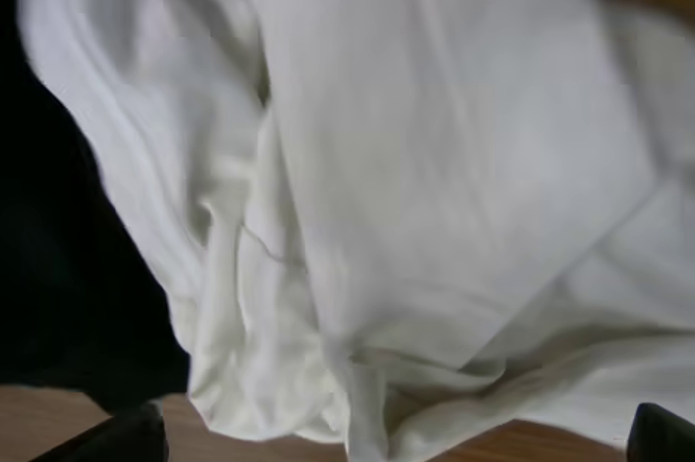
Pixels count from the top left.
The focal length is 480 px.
Query: Find the left/right offset of the black garment @ (46, 316) relative to the tips of the gripper. Report lengths in cm. Format: JSON Count right as positive.
Result: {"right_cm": -11.5}
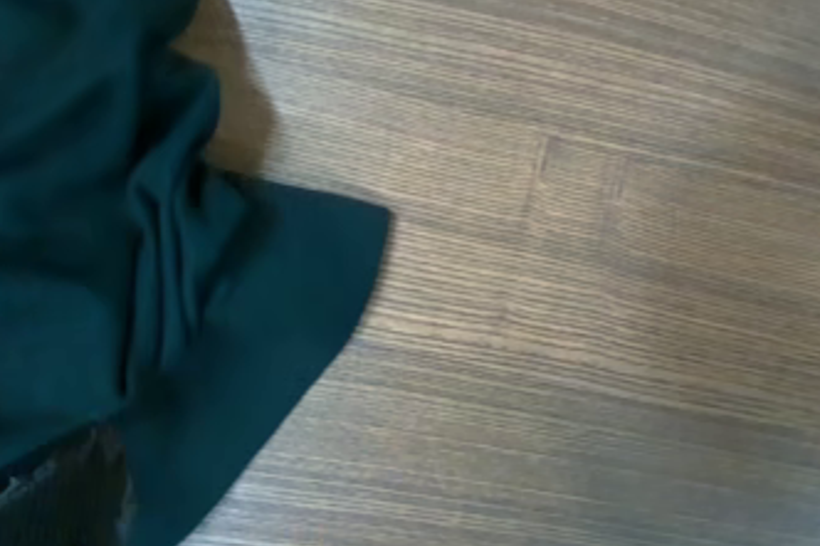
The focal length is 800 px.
Query: Find the left/right offset of the black garment @ (13, 277) relative to the tips of the gripper. Report lengths in cm. Format: JSON Positive means right.
Result: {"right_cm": -15.9}
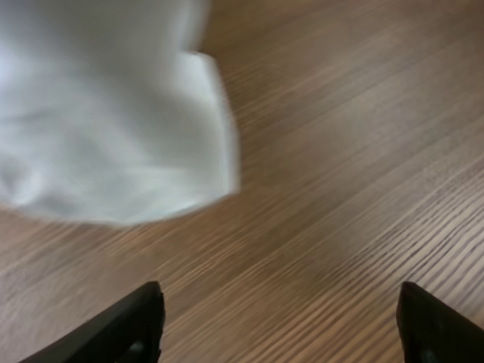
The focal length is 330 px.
Query: Find the left/right offset of the white cloth @ (98, 137) relative to the tips of the gripper. Report lengths in cm. Format: JSON Positive means right.
Result: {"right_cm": -11.3}
